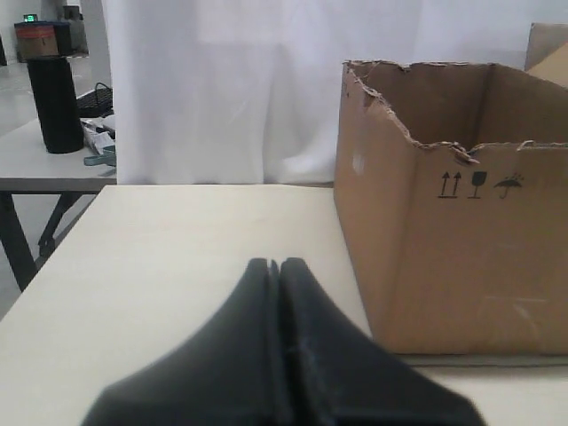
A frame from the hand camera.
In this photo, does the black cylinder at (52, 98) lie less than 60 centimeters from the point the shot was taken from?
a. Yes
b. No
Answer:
b
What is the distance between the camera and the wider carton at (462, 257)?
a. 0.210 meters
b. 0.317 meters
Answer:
b
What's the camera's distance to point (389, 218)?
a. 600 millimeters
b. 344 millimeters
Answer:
b
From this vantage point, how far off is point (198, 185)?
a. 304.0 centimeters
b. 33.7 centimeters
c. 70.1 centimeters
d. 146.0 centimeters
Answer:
c
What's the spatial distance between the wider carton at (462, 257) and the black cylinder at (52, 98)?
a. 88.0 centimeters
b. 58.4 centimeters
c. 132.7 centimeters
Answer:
a
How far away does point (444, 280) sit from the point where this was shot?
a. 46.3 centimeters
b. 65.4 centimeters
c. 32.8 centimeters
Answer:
c
